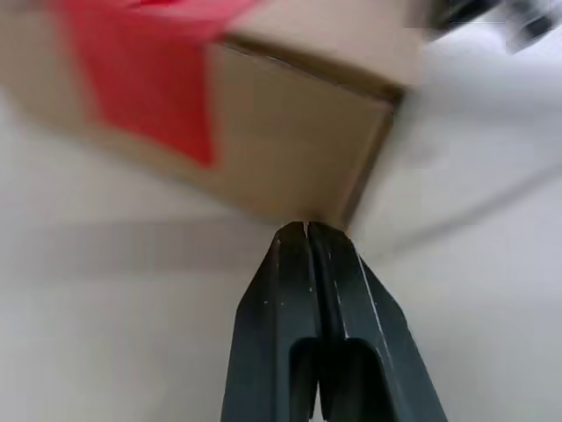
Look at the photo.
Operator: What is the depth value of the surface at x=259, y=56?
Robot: approx. 7.2 cm
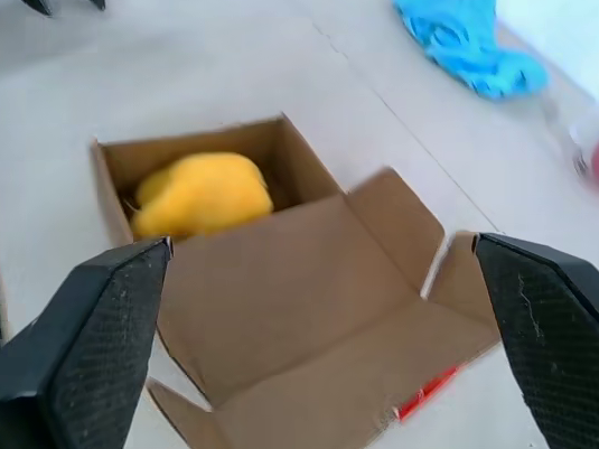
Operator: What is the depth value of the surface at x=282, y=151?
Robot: approx. 34.7 cm
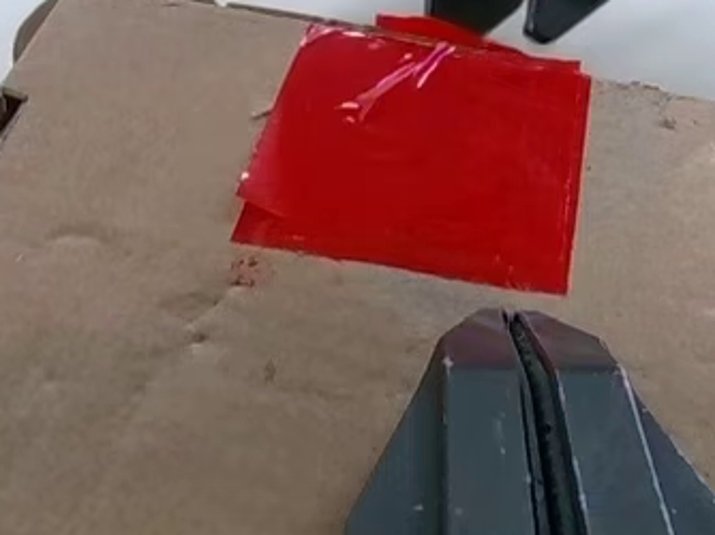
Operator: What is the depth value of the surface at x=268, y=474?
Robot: approx. 8.9 cm
